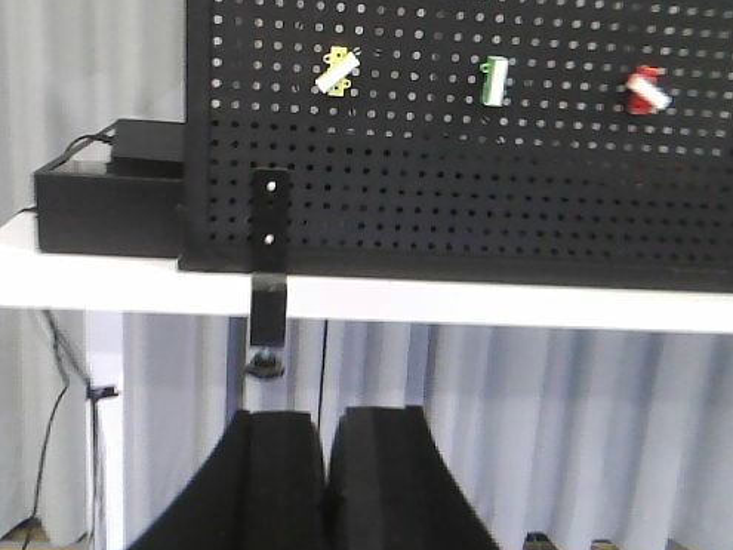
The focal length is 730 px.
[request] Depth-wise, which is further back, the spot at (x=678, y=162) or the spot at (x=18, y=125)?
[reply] The spot at (x=18, y=125).
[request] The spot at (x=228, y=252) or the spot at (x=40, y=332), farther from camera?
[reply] The spot at (x=40, y=332).
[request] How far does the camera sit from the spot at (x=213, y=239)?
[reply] 0.626 m.
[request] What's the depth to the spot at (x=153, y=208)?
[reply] 0.642 m.
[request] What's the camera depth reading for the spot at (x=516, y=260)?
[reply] 0.663 m.
